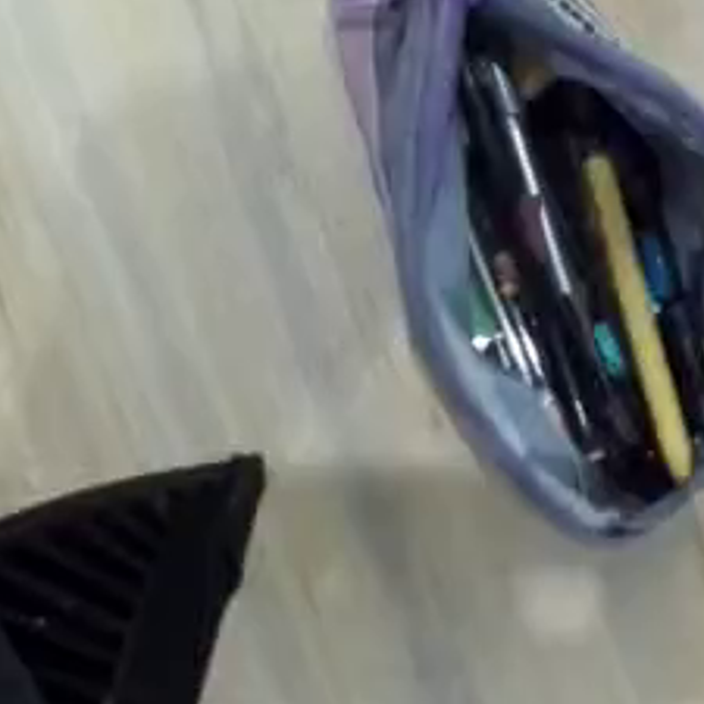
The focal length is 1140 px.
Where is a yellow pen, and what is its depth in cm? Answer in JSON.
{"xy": [636, 314], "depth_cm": 38.2}
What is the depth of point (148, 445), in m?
0.40
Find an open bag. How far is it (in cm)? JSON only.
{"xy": [574, 233], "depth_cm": 38.4}
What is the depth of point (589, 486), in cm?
38.6
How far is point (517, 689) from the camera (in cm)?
41.6
